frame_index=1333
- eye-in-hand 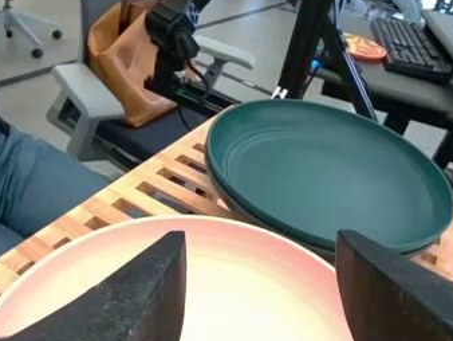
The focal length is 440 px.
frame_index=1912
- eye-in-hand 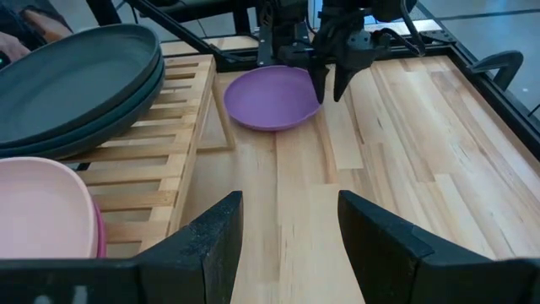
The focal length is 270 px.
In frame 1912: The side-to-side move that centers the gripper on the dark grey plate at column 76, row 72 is 8.9 inches left.
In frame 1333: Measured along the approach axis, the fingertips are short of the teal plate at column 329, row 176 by 9.1 inches.
